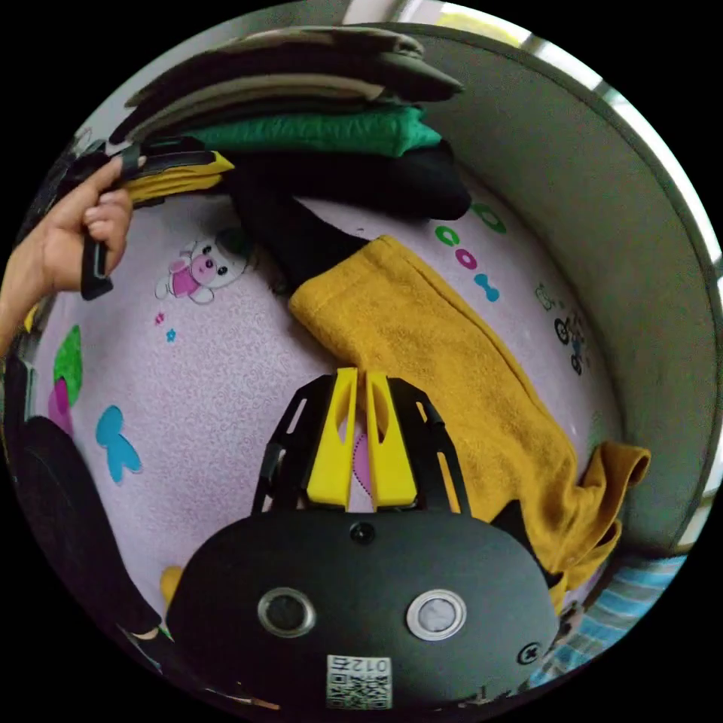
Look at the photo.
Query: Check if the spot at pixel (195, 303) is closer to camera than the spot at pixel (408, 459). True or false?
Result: False.
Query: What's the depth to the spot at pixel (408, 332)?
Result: About 0.178 m.
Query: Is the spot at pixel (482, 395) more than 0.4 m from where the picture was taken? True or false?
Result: False.
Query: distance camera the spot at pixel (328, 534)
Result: About 0.043 m.
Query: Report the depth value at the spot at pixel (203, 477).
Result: About 0.134 m.
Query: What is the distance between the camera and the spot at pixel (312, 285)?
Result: About 0.156 m.
